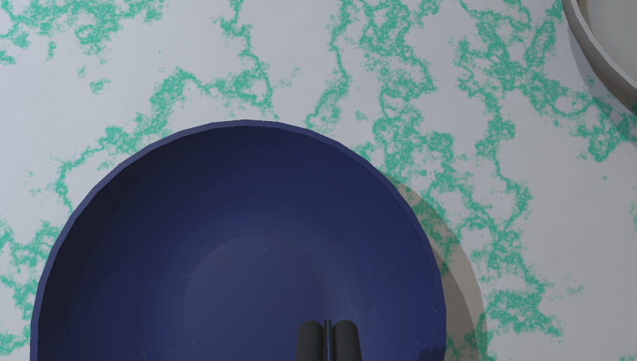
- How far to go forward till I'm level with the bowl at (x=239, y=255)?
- 3.8 in.
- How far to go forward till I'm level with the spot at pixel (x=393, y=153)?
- 5.0 in.
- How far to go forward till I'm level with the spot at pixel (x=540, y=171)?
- 5.0 in.
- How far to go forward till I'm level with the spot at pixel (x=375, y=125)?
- 5.3 in.
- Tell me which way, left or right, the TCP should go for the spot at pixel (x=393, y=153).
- Right.
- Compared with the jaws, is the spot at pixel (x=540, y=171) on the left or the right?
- Right.
